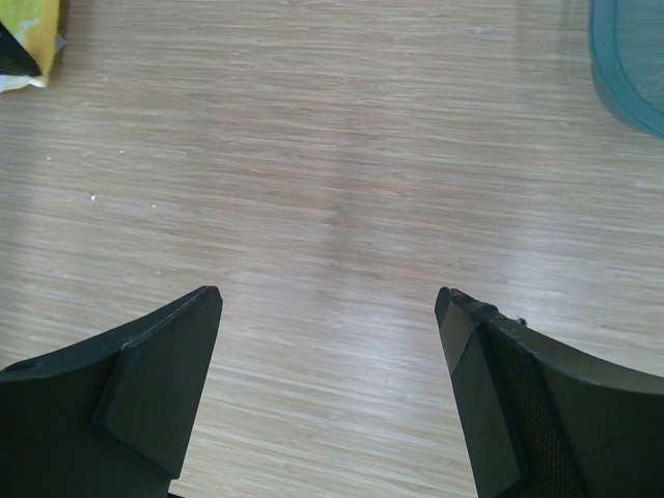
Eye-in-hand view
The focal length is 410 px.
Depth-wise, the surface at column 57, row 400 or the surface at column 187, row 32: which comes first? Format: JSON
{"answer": "surface at column 57, row 400"}
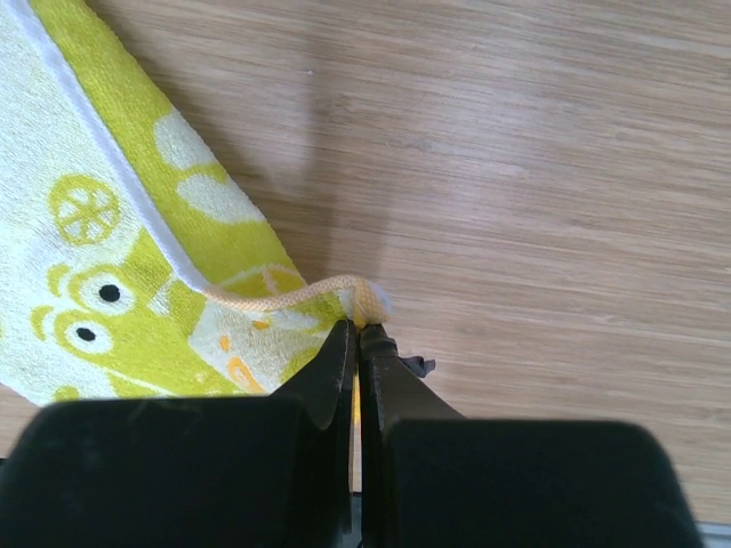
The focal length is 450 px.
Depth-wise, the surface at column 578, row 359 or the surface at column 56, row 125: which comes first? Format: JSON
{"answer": "surface at column 56, row 125"}
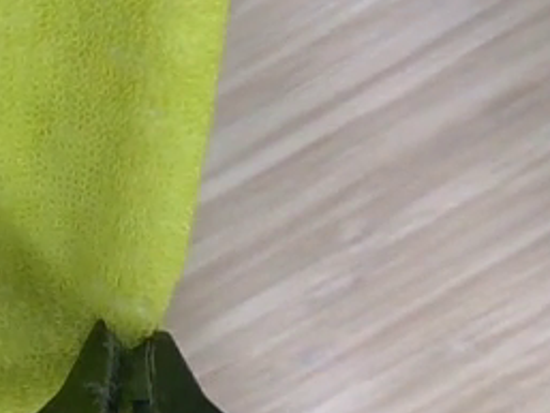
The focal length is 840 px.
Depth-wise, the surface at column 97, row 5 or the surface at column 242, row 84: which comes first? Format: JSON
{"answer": "surface at column 97, row 5"}
